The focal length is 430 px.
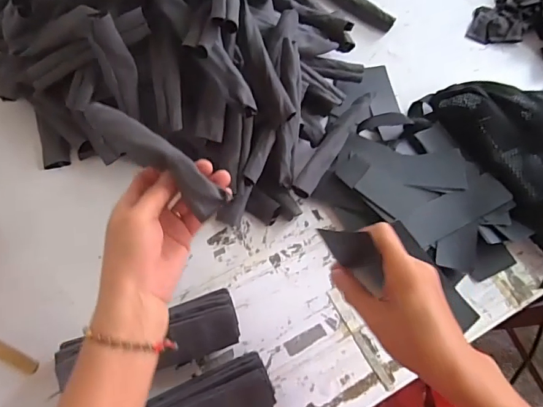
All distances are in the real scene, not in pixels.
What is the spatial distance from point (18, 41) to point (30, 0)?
3.09 inches

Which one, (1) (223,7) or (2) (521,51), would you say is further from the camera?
(2) (521,51)

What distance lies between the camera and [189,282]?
0.54 meters

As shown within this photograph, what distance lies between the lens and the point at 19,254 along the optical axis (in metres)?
0.56

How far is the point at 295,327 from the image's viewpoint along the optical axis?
526 millimetres

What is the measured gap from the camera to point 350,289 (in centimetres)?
38.8

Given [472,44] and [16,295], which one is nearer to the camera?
[16,295]

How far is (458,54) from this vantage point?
719mm

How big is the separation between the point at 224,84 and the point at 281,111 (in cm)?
7.5

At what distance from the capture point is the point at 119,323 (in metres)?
0.34

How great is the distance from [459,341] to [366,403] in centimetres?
18.7

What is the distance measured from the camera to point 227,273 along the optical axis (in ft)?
1.80

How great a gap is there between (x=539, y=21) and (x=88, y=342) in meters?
0.81

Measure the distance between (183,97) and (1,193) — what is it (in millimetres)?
281

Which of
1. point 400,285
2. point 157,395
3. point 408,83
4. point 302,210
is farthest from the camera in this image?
point 408,83

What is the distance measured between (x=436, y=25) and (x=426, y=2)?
5.8cm

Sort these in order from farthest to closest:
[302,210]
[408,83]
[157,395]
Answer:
1. [408,83]
2. [302,210]
3. [157,395]

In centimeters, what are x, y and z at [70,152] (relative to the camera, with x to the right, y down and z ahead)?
(-28.3, -7.2, 59.6)

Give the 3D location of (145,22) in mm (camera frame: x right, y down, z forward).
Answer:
(-150, -214, 498)

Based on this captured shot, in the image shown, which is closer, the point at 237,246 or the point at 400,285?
the point at 400,285

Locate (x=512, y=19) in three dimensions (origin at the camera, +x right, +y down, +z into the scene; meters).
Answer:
(0.400, -0.308, 0.733)

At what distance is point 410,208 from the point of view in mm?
571

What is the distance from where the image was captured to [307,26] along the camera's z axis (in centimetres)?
66.3
